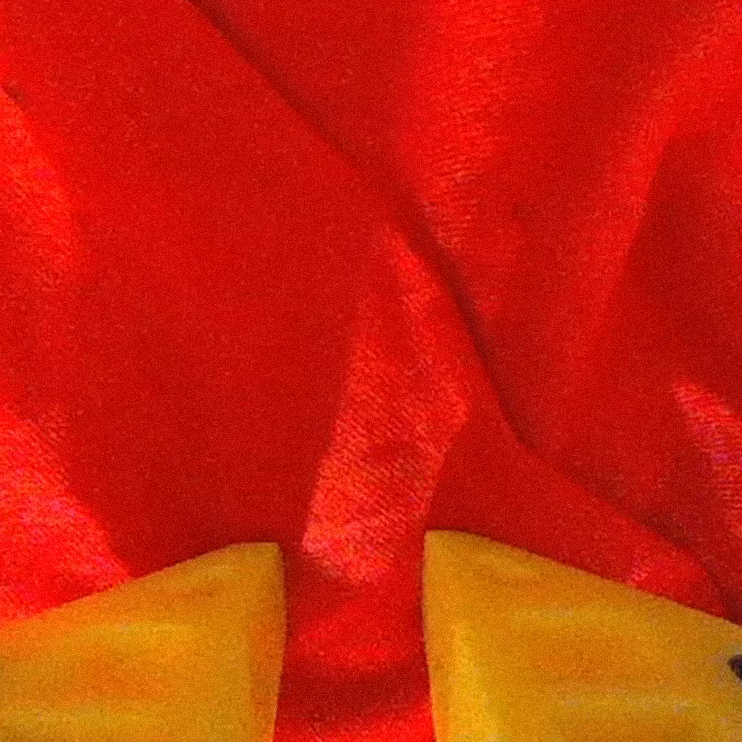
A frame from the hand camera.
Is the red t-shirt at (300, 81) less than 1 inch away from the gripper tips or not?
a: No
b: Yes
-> a
